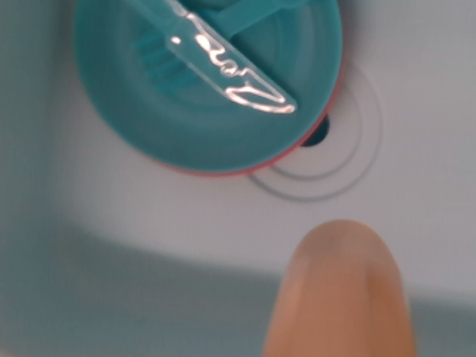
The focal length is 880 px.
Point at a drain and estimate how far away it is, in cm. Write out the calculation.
Pixel: (337, 154)
Opposite edges: (286, 198), (376, 99)
Span in the image = sqrt((376 - 286)**2 + (198 - 99)**2) = 134 px
Real span ~ 5.1 cm
Distance from the camera = focal length * real span / span in the image = 880 * 5.1 / 134 = 33.5 cm
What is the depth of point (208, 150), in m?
0.33
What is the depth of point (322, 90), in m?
0.32
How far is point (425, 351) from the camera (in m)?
0.33
